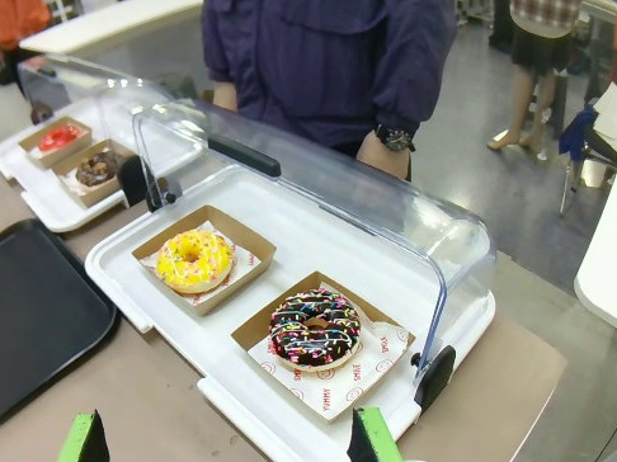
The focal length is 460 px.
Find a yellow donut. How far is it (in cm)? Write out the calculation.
Location: (196, 260)
Opposite edges: (158, 262), (231, 262)
Apparent size = 231 - 158 = 73 px
True size ≈ 9.2 cm
Depth = focal length * true size / apparent size = 460 * 9.2 / 73 = 58.0 cm
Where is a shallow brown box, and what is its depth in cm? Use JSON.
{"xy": [224, 222], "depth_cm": 61.5}
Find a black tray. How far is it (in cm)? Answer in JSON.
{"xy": [12, 316], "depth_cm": 57.0}
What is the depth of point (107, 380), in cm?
48.7
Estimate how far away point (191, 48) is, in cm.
213.7
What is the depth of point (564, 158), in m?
2.224
